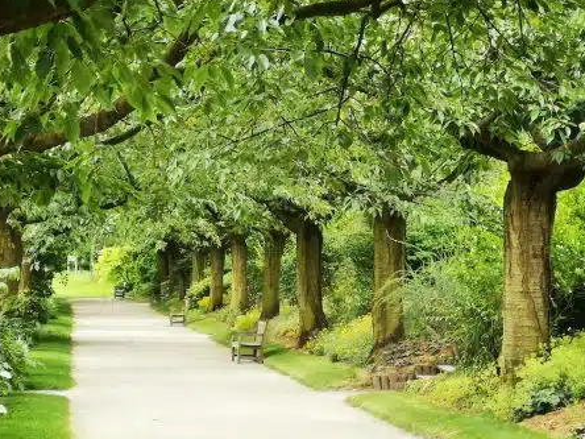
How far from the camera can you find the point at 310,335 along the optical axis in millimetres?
31955

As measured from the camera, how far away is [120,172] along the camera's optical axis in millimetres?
21029

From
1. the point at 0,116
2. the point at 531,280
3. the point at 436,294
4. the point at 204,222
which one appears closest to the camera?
the point at 0,116

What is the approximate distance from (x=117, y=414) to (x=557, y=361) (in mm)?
6756

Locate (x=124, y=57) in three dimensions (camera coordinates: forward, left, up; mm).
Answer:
(6312, 887, 856)

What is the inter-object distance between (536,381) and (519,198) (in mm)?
2654

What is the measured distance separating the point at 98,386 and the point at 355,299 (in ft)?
34.0

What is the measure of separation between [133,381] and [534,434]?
1164cm

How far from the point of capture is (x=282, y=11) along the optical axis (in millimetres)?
9576

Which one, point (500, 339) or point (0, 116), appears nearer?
point (0, 116)

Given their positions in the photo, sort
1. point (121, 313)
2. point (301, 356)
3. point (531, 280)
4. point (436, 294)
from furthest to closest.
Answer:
point (121, 313), point (301, 356), point (436, 294), point (531, 280)

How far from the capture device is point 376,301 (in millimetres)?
24689

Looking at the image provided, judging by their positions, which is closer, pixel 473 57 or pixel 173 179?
pixel 473 57

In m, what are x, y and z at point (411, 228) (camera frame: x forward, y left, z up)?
(32.28, -3.18, -0.25)

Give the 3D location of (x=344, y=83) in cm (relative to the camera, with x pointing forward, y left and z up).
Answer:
(993, -43, 112)

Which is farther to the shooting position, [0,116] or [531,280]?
[531,280]

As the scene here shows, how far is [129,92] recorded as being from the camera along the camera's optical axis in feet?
19.1

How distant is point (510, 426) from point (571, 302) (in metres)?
4.88

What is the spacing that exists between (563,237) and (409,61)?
1068 centimetres

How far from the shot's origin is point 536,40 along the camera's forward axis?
1163 centimetres

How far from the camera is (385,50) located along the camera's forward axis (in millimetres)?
11576

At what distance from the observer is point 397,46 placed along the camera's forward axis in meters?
10.6

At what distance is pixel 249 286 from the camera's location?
52.6m
